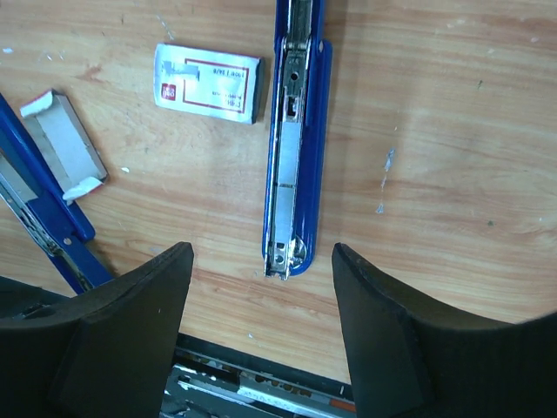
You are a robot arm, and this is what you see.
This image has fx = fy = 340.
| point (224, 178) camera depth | 9.4 in |
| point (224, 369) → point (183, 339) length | 1.8 in |
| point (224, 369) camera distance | 12.2 in |
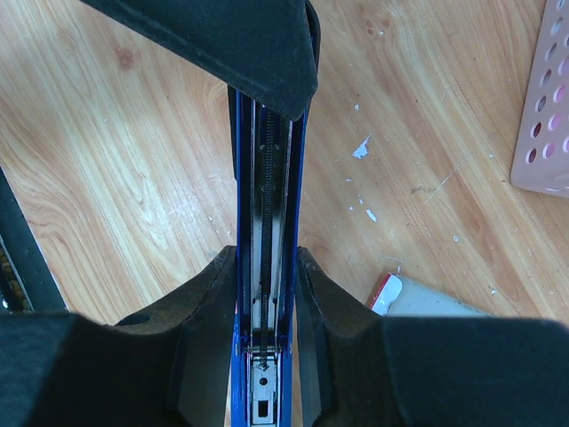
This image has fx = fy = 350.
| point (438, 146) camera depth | 8.6 in |
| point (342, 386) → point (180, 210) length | 7.8 in |
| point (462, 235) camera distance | 8.5 in |
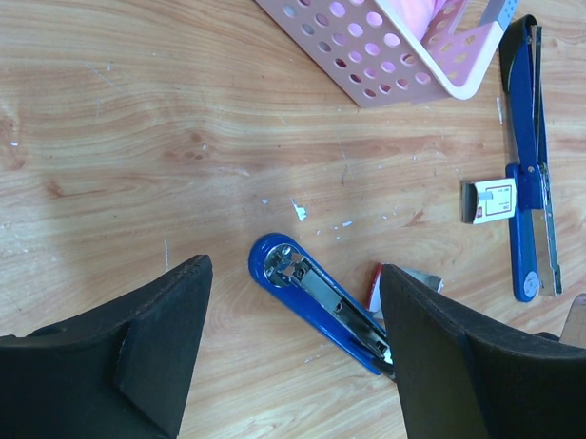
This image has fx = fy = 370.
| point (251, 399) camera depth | 9.7 in |
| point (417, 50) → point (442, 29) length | 3.6 in |
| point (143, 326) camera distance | 3.3 in |
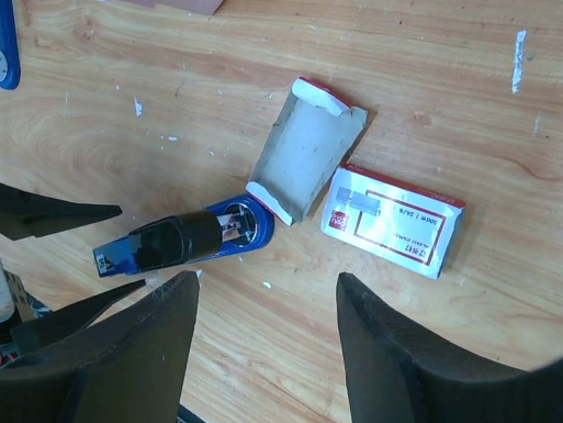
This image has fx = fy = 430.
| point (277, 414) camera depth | 11.6 in |
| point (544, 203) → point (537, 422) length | 7.2 in |
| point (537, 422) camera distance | 1.5 in |
